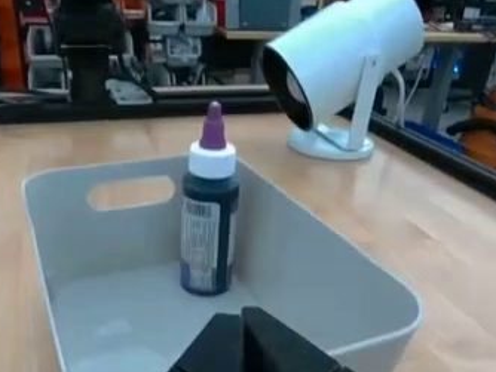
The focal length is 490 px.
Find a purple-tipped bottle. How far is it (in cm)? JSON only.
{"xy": [210, 183], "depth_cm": 27.8}
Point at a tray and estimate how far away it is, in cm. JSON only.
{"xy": [126, 320], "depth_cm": 29.5}
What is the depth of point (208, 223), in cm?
28.7
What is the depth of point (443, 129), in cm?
314.4
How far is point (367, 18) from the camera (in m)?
0.493
